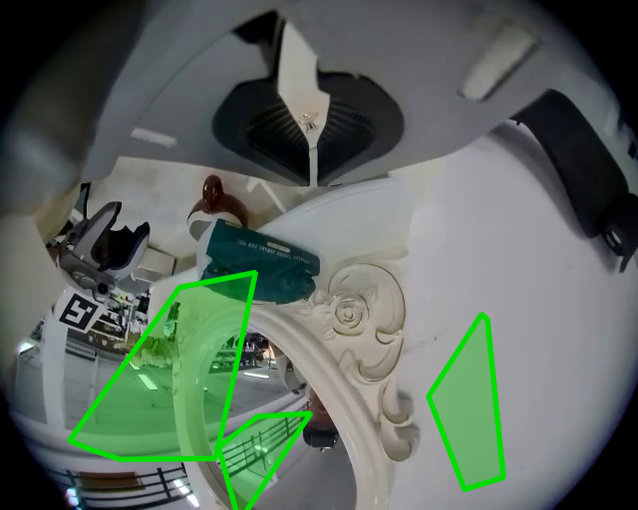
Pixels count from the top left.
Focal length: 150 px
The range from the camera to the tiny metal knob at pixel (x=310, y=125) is 13 cm.
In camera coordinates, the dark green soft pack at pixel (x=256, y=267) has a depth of 17 cm.
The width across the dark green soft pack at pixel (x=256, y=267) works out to 8 cm.
